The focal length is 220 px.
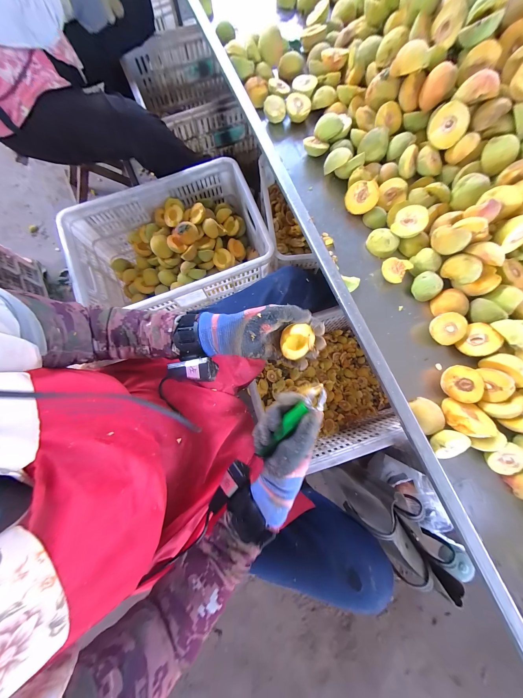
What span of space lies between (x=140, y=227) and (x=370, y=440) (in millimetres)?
924

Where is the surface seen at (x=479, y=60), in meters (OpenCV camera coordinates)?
(0.375, -0.495, 0.384)

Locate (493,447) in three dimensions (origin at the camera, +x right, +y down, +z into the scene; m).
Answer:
(0.372, 0.158, 0.358)

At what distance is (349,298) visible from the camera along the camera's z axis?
1.309 feet

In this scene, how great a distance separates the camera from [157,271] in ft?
2.436

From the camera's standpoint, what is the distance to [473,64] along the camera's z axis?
389 mm

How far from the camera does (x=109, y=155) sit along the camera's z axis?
0.688m

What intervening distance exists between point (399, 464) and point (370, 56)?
0.995 meters

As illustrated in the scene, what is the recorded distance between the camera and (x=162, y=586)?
26.2 centimetres

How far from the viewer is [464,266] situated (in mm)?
405

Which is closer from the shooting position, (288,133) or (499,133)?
(499,133)

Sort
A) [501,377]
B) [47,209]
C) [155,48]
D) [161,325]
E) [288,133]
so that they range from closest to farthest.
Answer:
[161,325]
[501,377]
[288,133]
[155,48]
[47,209]

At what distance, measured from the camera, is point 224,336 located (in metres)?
0.313

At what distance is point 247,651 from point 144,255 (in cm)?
128.7

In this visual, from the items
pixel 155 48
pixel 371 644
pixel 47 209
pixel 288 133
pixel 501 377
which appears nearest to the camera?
pixel 501 377

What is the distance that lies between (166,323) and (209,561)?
0.989ft

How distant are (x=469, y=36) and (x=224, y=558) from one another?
2.892ft

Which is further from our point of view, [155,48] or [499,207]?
[155,48]

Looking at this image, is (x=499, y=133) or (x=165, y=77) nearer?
(x=499, y=133)

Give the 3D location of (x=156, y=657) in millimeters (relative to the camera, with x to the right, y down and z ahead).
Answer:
(-98, 288, 209)

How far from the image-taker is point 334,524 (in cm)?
40.2

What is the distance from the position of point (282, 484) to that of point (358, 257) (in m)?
0.448

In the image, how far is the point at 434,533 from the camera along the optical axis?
0.563 meters
